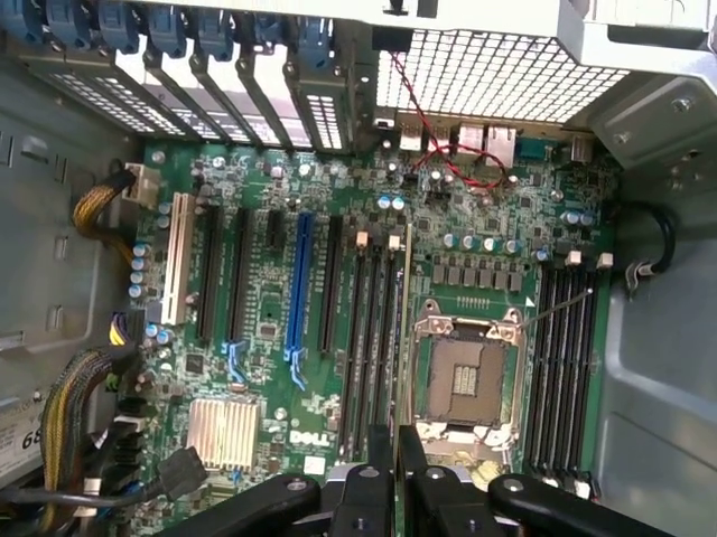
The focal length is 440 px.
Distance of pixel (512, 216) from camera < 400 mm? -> Yes
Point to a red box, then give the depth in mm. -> Red box not found
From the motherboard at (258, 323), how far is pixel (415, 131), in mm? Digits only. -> 163
